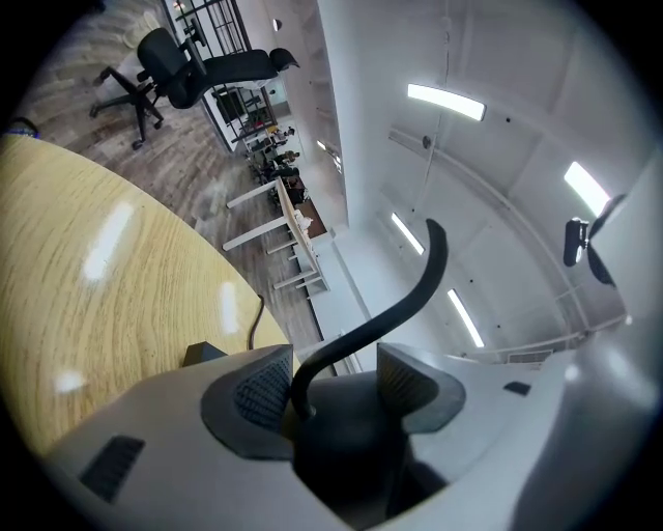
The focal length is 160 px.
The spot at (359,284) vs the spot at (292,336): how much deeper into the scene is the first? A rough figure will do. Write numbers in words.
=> Two hundred thirty-three centimetres.
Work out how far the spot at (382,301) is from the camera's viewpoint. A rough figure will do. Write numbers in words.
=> Four hundred thirty-nine centimetres.
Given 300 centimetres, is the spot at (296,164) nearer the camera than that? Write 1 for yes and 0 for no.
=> 0
